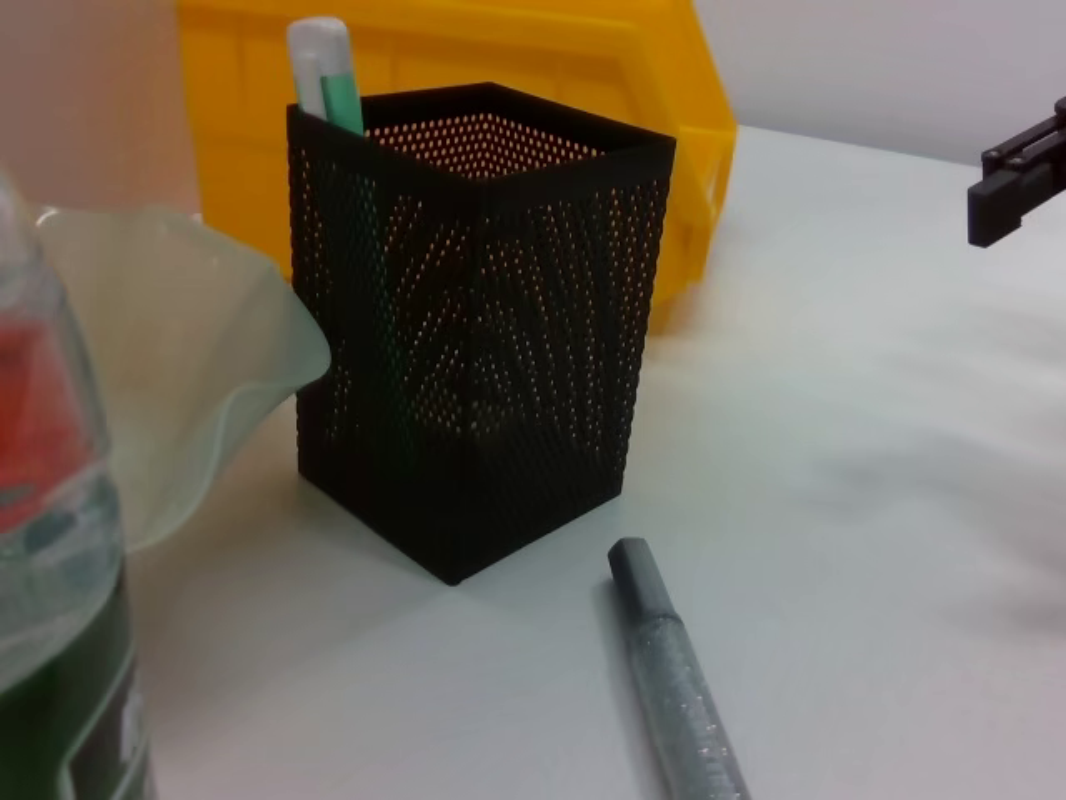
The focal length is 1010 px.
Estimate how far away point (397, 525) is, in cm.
27.6
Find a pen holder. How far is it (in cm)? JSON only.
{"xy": [475, 240], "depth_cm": 21.8}
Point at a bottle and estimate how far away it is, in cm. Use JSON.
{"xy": [72, 729], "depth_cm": 14.0}
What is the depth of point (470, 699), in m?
0.23
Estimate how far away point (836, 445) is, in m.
0.35
